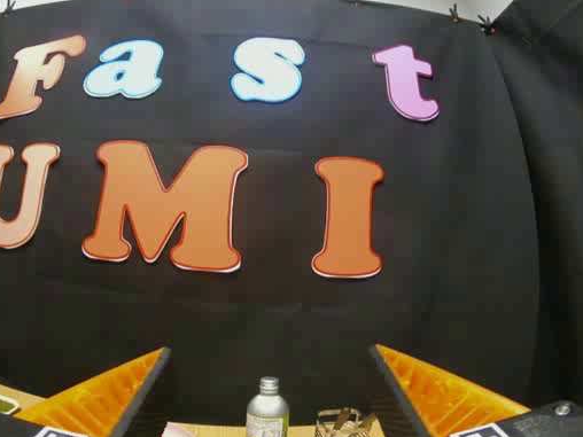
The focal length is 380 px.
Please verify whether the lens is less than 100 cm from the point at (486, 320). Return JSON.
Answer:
{"answer": true}
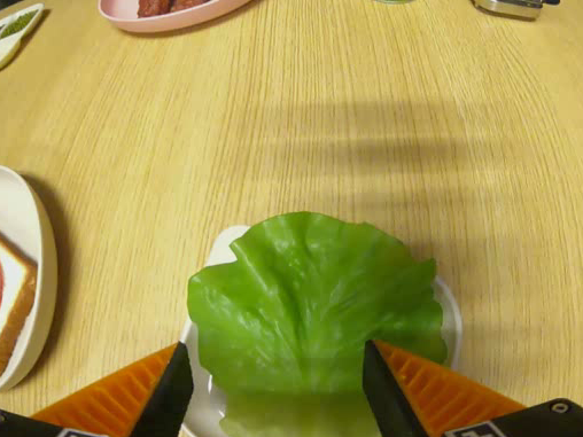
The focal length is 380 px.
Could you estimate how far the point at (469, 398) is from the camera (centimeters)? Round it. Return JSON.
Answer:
{"answer_cm": 9}
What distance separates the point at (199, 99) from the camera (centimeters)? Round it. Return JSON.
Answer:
{"answer_cm": 26}
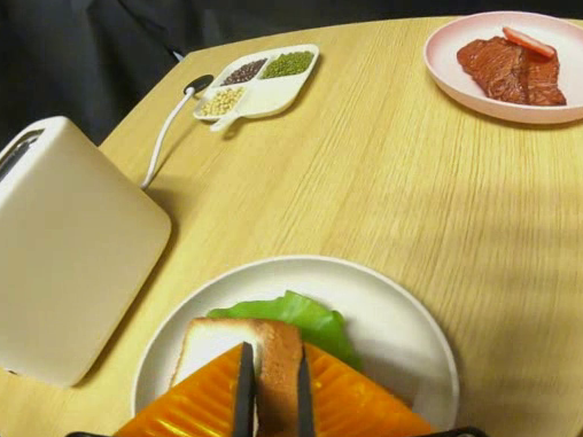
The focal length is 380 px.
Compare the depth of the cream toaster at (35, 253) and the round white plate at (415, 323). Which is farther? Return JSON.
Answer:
{"answer": "cream toaster"}
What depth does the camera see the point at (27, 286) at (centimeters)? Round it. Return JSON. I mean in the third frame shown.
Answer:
{"answer_cm": 22}
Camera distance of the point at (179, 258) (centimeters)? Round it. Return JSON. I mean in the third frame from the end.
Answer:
{"answer_cm": 78}
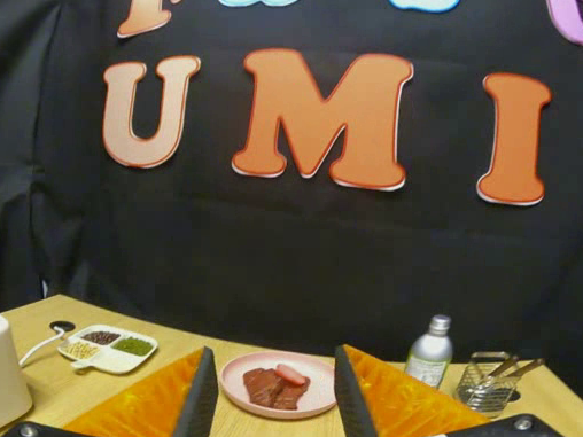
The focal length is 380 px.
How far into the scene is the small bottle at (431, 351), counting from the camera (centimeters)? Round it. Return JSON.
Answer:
{"answer_cm": 44}
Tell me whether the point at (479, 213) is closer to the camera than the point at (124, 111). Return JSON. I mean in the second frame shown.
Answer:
{"answer": true}
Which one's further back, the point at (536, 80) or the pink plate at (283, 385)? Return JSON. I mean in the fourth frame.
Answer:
{"answer": "point at (536, 80)"}
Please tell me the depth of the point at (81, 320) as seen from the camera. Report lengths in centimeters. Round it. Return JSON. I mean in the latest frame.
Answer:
{"answer_cm": 68}
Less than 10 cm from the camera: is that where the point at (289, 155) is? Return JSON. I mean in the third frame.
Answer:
{"answer": false}
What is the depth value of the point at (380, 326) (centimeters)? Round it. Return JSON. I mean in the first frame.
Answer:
{"answer_cm": 78}
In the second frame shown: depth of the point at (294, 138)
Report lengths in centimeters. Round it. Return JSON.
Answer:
{"answer_cm": 24}
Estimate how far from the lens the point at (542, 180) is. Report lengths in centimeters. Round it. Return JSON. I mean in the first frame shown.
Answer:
{"answer_cm": 71}
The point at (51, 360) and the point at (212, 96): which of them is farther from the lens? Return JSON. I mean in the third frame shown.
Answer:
{"answer": "point at (212, 96)"}
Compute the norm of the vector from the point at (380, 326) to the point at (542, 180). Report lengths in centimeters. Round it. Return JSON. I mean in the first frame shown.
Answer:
{"answer_cm": 52}
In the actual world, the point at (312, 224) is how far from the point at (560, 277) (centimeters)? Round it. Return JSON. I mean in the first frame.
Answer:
{"answer_cm": 56}
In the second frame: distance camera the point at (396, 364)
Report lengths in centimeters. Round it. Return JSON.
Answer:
{"answer_cm": 12}
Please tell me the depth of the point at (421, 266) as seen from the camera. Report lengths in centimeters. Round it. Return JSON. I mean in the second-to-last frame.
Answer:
{"answer_cm": 24}
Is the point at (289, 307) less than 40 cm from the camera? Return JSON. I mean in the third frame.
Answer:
{"answer": true}
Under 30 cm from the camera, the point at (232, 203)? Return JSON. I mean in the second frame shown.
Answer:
{"answer": true}
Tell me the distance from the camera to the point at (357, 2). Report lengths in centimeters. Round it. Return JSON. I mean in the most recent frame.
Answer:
{"answer_cm": 72}
